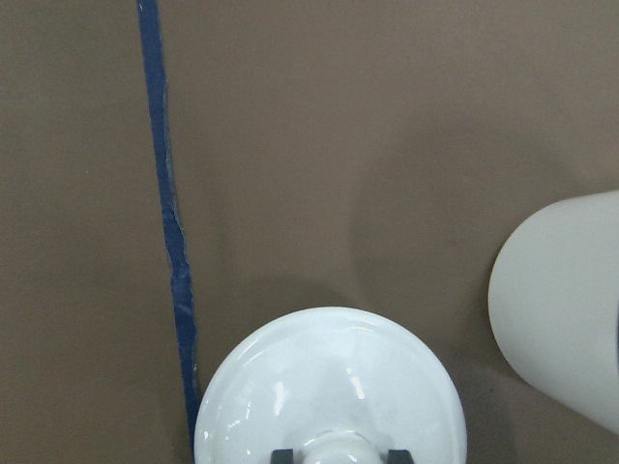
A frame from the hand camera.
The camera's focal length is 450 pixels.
> Find the distance between pixel (174, 231) and the camera. [inches] Round it. Just the number.
8
> Checking: how far is the spot at pixel (330, 387) from my camera right now, in inches? Round it. Just the number.
7
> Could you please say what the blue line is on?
The blue line is on the brown surface.
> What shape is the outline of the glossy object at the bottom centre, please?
Round
> Give me the depth of pixel (170, 259). [inches] Round it. Just the number.
8
> is pixel (94, 263) further away than 5 inches from cam
Write 1 for yes and 0 for no.
1
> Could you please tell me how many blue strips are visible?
One blue strip
